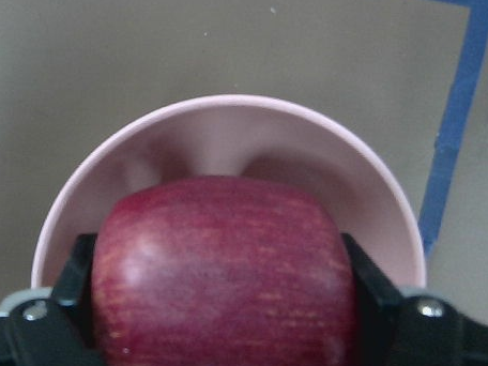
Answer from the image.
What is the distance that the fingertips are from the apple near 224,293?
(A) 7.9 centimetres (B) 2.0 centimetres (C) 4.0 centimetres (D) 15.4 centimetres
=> C
